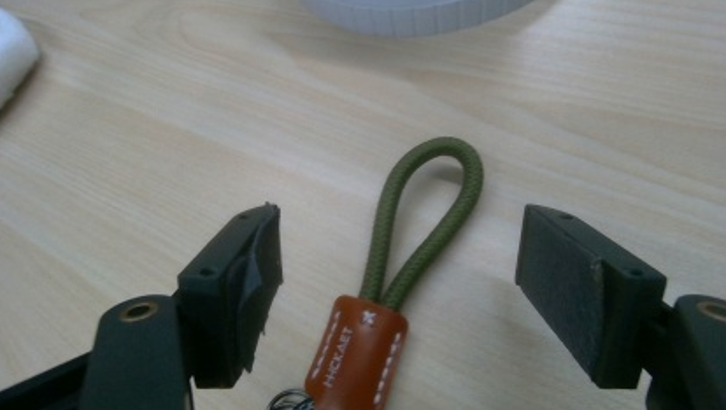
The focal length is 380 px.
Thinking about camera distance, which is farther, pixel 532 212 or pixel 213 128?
pixel 213 128

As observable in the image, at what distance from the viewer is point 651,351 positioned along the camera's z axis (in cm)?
6.5

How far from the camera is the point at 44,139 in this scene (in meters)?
0.22

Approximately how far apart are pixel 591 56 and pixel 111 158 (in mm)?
233

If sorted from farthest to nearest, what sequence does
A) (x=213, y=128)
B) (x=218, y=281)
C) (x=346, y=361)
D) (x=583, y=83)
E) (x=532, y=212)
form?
(x=213, y=128) > (x=583, y=83) > (x=346, y=361) > (x=532, y=212) > (x=218, y=281)

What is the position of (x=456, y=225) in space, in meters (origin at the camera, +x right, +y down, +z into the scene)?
(0.033, 0.007, 0.135)

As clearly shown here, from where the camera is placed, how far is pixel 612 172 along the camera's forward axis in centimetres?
13.7

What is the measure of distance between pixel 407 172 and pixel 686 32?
0.421 ft

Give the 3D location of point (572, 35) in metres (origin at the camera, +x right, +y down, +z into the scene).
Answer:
(0.091, -0.074, 0.164)

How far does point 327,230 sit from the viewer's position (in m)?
0.15

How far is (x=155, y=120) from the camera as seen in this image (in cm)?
20.2

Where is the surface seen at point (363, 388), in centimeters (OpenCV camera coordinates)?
(0.0, 5.6, 11.6)

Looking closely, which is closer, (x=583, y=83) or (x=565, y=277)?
(x=565, y=277)

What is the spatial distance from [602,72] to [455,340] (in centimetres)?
12.3

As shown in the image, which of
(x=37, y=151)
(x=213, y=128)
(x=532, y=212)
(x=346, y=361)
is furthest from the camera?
(x=37, y=151)

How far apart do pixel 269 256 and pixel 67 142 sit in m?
0.19

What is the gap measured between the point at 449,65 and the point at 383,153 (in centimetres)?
5.3

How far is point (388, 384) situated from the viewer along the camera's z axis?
0.12 metres

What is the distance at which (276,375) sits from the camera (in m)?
0.14

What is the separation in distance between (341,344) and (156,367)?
75mm

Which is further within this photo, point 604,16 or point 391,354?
point 604,16

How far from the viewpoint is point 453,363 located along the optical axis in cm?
12.3

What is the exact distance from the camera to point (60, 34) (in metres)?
0.26
